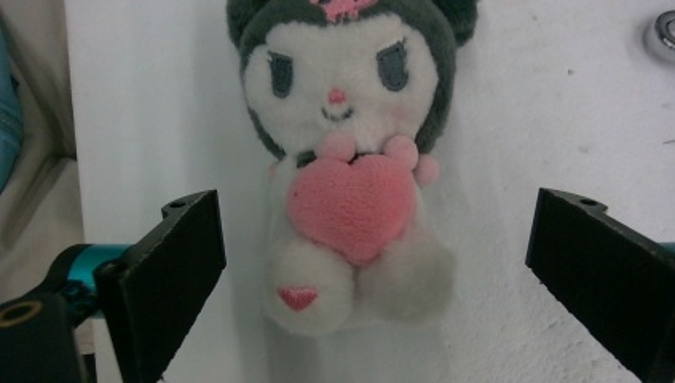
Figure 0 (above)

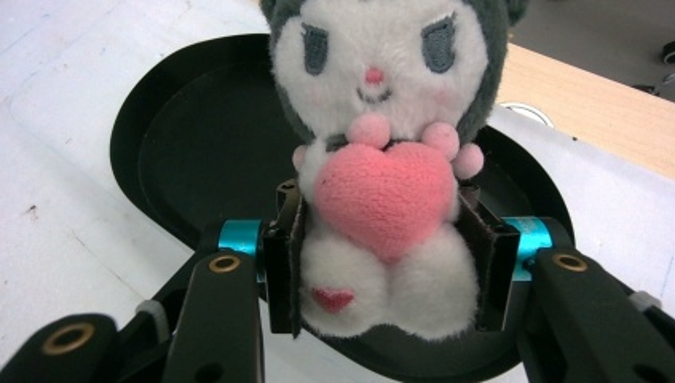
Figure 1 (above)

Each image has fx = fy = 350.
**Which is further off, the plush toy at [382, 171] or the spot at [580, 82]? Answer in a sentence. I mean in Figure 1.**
I think the spot at [580, 82].

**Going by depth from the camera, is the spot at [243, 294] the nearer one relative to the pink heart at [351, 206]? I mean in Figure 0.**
nope

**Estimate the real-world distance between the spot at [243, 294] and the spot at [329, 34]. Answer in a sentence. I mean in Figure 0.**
It's about 9.1 cm.

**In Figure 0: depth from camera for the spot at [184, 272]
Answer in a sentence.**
The depth is 7.6 cm.

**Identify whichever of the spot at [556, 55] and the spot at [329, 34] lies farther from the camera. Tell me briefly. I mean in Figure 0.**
the spot at [556, 55]

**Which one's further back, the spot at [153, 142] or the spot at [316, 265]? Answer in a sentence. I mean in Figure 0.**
It's the spot at [153, 142].

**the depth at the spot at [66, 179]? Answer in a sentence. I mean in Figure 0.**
That's 30.5 cm.

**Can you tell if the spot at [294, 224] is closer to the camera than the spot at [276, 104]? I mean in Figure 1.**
yep

